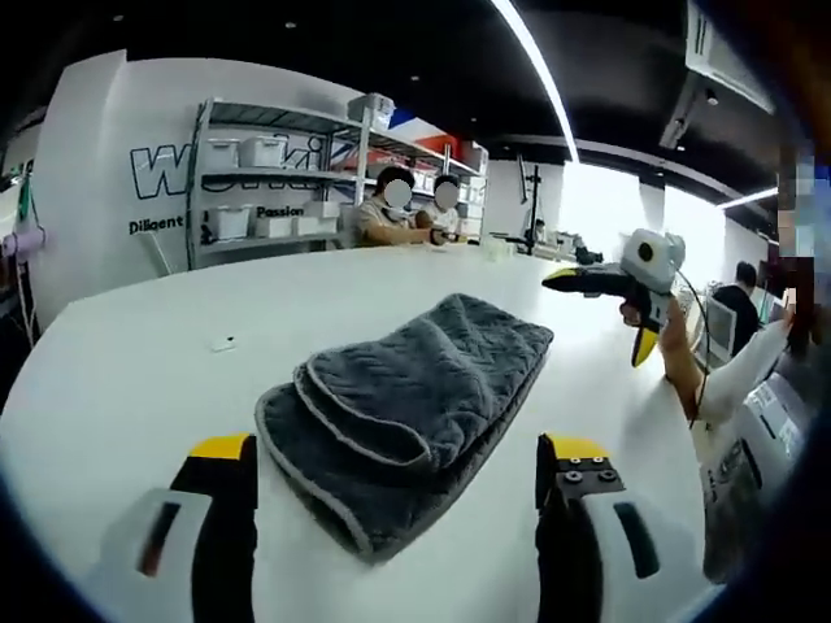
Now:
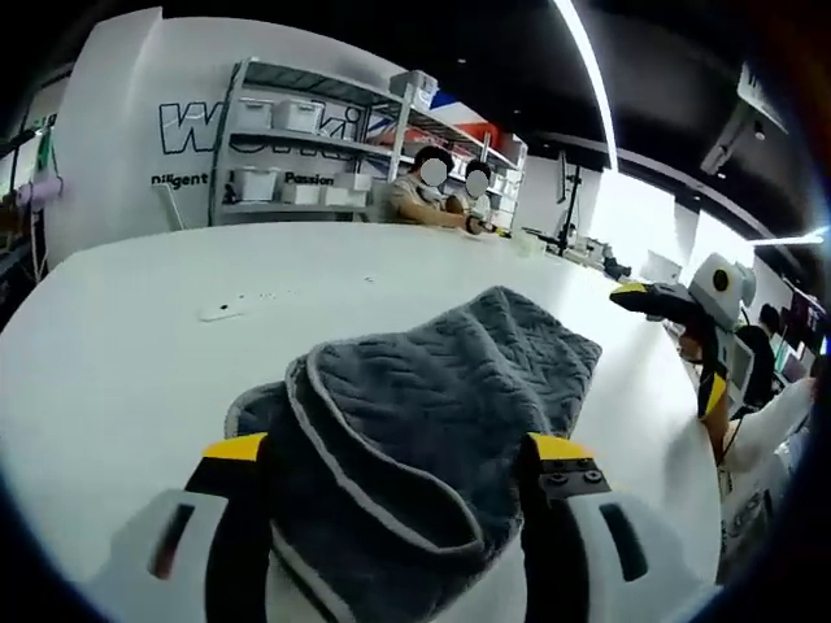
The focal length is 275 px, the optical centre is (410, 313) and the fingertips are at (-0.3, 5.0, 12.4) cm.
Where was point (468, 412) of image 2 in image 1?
[425, 388]
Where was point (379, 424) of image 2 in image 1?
[363, 400]
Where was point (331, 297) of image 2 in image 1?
[316, 321]
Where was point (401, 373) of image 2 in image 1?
[376, 367]
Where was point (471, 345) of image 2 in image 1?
[429, 343]
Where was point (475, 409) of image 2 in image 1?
[430, 386]
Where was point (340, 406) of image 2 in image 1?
[334, 392]
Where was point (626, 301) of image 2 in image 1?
[559, 285]
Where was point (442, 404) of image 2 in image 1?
[407, 384]
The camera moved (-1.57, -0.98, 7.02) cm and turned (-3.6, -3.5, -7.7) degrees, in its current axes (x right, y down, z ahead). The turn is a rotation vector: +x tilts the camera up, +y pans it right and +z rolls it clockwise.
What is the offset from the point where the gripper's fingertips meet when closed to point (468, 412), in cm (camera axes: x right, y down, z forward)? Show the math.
Same point in image 1: (425, 388)
Lens distortion: too large to triangulate
Depth: about 15.8 cm
Right of the camera: about 3.5 cm
Down from the camera: about 6.1 cm
Offset = (right, down, depth) - fingertips = (3.5, 6.1, 15.8) - (-0.3, 5.0, 12.4) = (3.8, 1.1, 3.4) cm
If I closed now, would that point be between the fingertips? no
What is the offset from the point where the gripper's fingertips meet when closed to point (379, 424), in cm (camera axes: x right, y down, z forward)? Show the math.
Same point in image 1: (363, 400)
Lens distortion: small
With the camera's turn undone = (363, 400) rotated by (3.6, 3.5, 7.7) degrees = (371, 375)
Parallax in y = 375 - 424 = -49 px
Pixels from centre = 375 - 313 = 62 px
Depth = (focal length * move down - pixels from centre * move ahead) / parallax = (275 * (-0.98) - 62 * 7.02) / (-49) = (-269.5 - 435.24) / (-49) = -704.74 / (-49) = 14.4 cm
Right of the camera: about -1.7 cm
Down from the camera: about 6.2 cm
Offset = (right, down, depth) - fingertips = (-1.7, 6.2, 14.4) - (-0.3, 5.0, 12.4) = (-1.4, 1.2, 2.0) cm
If I closed now, would that point be between the fingertips? no
